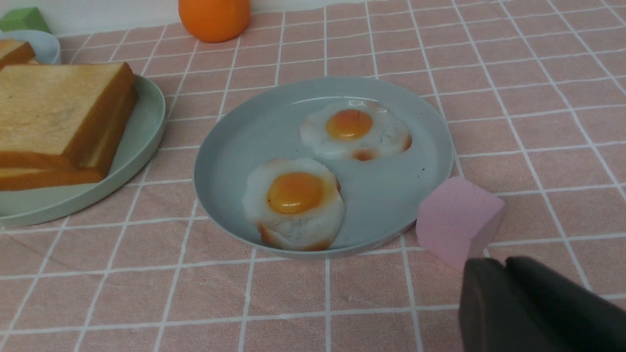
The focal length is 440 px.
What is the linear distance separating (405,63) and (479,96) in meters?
0.083

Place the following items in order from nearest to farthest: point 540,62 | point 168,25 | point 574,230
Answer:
point 574,230 → point 540,62 → point 168,25

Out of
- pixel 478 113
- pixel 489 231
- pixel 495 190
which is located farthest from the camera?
pixel 478 113

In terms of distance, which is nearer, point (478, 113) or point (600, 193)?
point (600, 193)

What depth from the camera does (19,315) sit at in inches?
10.76

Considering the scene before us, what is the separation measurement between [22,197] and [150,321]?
17.3 cm

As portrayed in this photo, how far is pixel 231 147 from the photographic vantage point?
35.0 centimetres

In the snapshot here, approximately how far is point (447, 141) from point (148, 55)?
348mm

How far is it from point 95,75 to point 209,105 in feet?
0.313

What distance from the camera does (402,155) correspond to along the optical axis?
1.075ft

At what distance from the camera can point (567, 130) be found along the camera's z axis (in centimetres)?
33.2

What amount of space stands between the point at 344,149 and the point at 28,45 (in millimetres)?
365

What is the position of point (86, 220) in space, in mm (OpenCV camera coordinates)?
(-172, 27, 324)

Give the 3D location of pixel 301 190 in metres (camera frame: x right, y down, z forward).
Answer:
(-0.014, 0.004, 0.302)

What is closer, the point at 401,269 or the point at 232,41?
the point at 401,269

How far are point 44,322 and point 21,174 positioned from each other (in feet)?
0.424

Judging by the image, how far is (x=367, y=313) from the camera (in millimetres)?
247

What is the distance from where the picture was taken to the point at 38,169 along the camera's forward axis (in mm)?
334

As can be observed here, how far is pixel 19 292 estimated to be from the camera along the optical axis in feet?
0.937

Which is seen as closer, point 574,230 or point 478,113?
point 574,230

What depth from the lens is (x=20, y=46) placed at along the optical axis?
0.454 meters

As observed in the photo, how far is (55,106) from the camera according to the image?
35.0 cm

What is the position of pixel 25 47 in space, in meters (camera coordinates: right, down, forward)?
(-0.306, -0.141, 0.458)
